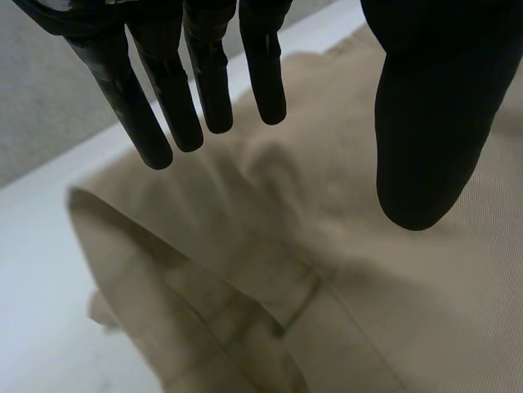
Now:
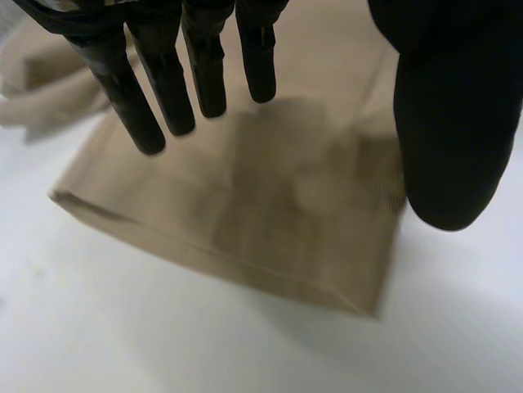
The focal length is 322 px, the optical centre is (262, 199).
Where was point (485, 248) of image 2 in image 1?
out of view
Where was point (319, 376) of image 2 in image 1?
out of view
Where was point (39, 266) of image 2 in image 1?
[108, 374]
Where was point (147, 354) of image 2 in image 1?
out of view
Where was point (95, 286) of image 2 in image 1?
out of view
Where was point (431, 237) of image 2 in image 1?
out of view
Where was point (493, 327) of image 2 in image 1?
out of view
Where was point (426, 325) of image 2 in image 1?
out of view
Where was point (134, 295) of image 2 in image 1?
out of view
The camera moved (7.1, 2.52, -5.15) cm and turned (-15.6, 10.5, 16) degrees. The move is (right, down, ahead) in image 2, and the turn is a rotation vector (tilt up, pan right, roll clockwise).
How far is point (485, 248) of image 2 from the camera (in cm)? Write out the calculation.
Same point in image 1: out of view, so can't triangulate
Estimated depth: about 16.9 cm
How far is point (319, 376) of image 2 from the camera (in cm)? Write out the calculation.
Same point in image 1: out of view, so can't triangulate
Estimated depth: about 16.2 cm
